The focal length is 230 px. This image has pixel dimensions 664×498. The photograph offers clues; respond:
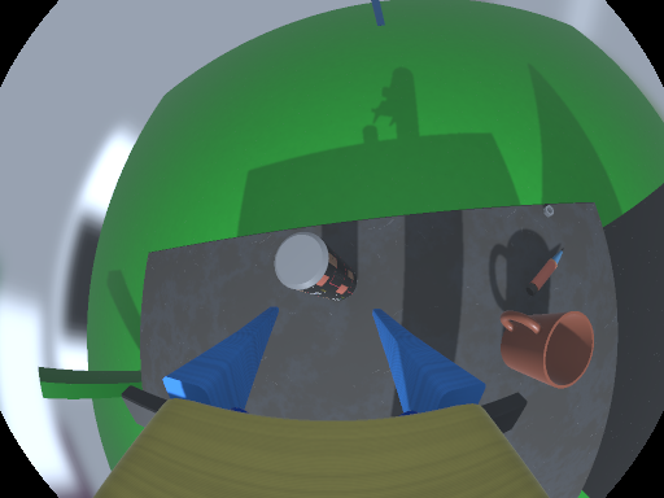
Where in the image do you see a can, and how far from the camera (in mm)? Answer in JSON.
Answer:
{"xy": [314, 267], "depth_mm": 191}

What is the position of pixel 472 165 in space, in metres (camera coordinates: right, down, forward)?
(0.745, -0.443, 1.004)

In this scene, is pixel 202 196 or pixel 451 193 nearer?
pixel 451 193

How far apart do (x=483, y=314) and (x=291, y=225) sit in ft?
3.533

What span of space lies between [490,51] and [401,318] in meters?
2.568

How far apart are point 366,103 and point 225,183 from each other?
3.774 ft

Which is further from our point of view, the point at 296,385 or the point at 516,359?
the point at 296,385

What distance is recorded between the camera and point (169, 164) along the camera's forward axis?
6.480ft

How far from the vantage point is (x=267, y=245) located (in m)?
0.375

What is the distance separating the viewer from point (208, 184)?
157.4 centimetres

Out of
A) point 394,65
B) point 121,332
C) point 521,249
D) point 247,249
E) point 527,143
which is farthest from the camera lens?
point 121,332

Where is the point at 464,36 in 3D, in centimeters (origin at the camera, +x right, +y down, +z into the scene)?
(136.0, -216.9, 134.0)

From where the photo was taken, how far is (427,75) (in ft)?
4.195

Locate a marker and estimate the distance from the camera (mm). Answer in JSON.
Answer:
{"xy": [544, 274], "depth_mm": 217}

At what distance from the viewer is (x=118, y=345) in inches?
59.58

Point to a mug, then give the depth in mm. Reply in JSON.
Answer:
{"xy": [560, 345], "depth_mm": 161}

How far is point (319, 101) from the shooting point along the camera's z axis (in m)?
1.477

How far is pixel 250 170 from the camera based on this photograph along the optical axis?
145.3 centimetres

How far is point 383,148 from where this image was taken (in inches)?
46.81

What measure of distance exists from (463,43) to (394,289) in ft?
8.405
